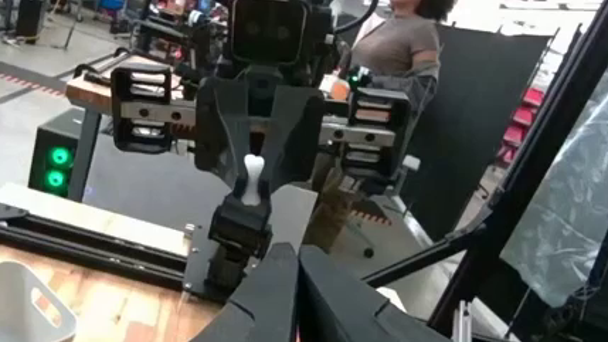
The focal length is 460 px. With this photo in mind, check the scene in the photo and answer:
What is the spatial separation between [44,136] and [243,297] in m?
2.26

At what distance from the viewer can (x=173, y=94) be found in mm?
302

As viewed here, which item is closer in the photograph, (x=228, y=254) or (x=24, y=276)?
(x=24, y=276)

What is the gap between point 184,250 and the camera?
764mm

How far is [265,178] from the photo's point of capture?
0.778ft

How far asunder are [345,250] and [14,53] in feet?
13.50

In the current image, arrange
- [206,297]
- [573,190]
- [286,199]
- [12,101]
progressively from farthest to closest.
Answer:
[12,101], [573,190], [286,199], [206,297]

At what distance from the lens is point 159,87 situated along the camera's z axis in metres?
0.29

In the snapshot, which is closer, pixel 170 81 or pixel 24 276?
pixel 170 81

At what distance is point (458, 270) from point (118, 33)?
5.53 meters

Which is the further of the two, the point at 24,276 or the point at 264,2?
the point at 24,276

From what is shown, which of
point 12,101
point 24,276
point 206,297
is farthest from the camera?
point 12,101

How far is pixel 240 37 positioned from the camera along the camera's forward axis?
11.34 inches

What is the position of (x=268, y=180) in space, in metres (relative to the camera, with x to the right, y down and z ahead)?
(-0.019, 0.005, 0.238)

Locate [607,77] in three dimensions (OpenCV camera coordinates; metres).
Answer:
(1.567, -0.484, 2.556)

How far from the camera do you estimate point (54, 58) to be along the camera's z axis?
16.029ft

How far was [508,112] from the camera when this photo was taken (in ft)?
10.96

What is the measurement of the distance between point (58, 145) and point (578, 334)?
2015 mm

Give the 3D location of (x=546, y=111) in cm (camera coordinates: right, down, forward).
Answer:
(33.0, -8.1, 66.6)

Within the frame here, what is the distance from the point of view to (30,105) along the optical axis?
359.6 cm

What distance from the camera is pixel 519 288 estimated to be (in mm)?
2741

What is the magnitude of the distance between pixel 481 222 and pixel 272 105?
0.52 m

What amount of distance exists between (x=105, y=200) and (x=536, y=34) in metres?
3.07
